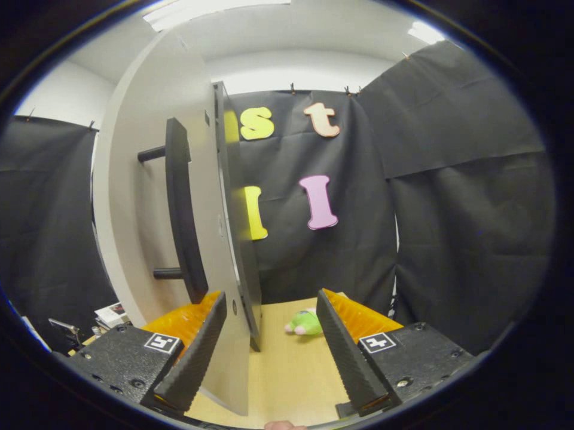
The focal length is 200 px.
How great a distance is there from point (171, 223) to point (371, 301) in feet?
4.172

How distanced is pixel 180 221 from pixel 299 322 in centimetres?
61.9

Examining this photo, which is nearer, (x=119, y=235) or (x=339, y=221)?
(x=119, y=235)

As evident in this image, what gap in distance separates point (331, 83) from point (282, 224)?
3.778 ft

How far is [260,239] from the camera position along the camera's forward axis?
0.979 m

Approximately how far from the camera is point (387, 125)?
845mm

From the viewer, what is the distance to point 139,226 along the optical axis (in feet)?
0.325

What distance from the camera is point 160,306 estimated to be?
0.101 meters

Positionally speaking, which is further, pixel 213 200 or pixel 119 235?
pixel 213 200

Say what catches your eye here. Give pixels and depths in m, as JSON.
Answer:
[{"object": "pale cabinet door", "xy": [150, 196], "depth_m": 0.117}, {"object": "green plush toy", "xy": [304, 323], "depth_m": 0.538}]

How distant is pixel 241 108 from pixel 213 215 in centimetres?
98.3

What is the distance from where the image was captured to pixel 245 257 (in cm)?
49.2

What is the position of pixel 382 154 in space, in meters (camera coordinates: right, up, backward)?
(0.556, 0.393, -0.952)

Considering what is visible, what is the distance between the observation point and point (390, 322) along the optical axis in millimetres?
85

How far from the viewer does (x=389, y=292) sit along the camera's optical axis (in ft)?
3.349

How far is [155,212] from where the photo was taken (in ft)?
0.402

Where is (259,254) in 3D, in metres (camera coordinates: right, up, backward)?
(-0.144, -0.237, -0.975)
